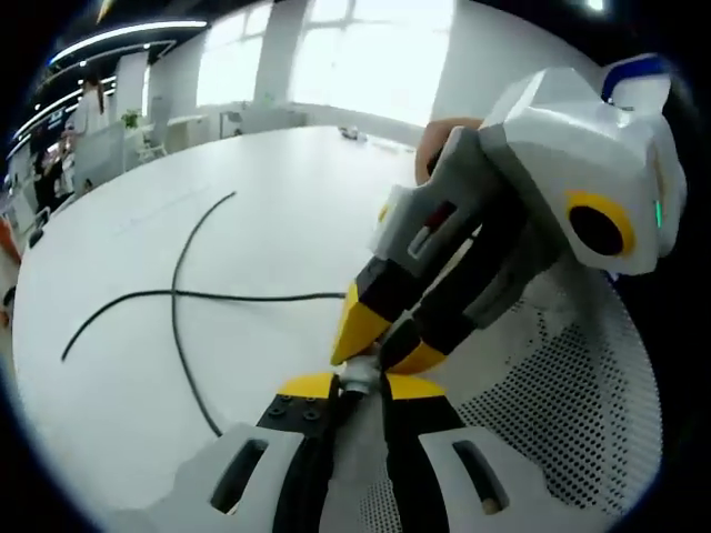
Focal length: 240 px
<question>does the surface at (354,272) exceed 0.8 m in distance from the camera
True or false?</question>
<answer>False.</answer>
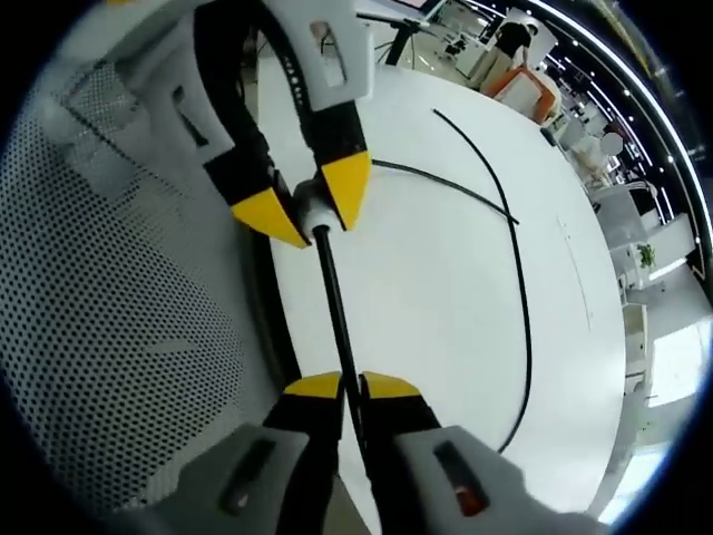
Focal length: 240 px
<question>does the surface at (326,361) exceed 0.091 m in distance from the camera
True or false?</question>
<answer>True.</answer>
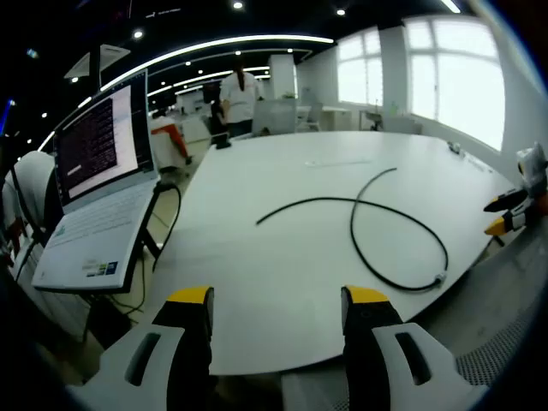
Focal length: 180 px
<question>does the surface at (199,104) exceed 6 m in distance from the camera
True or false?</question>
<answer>False.</answer>
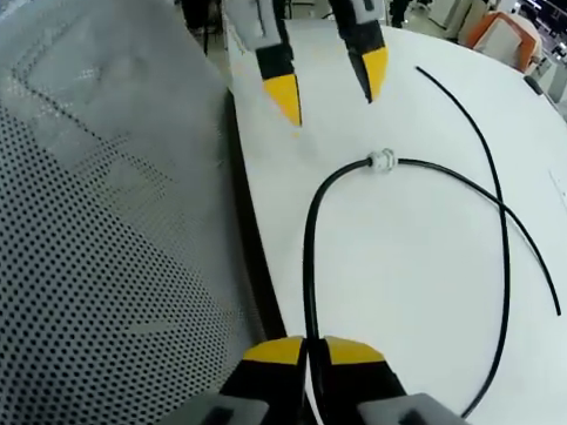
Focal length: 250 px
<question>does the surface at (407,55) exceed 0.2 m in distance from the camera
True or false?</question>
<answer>True.</answer>
